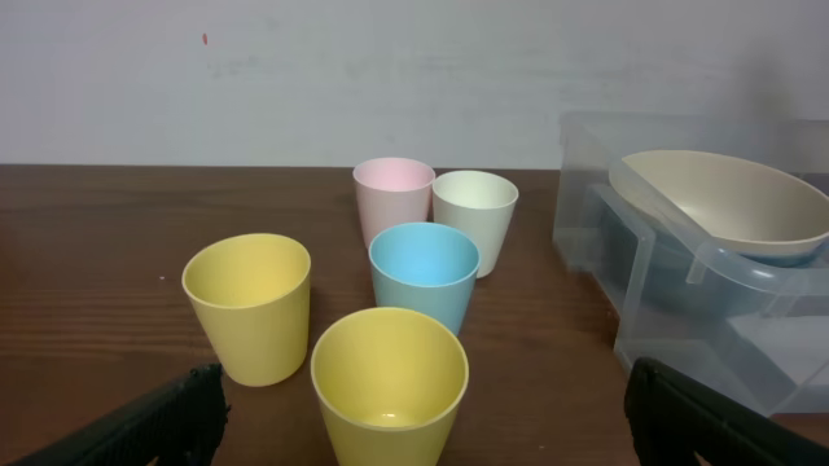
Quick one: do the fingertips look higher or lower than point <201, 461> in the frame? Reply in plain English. The fingertips are higher in the frame.
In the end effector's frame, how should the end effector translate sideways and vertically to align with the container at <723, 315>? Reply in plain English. Move 17.7 centimetres to the right and 7.6 centimetres down.
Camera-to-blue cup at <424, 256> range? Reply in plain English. It's about 32.2 centimetres away.
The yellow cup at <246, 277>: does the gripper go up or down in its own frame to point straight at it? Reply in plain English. You'd move down.
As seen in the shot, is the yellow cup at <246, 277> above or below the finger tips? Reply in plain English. In the shot, the yellow cup at <246, 277> is above the finger tips.
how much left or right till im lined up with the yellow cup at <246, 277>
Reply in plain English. I'd say 11.9 centimetres to the left.
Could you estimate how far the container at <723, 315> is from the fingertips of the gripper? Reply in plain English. It's 23.0 centimetres.
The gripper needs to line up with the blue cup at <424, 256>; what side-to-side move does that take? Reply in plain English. 0.5 centimetres to the right.
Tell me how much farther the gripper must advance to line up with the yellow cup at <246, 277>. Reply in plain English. 17.8 centimetres in the pointing direction.
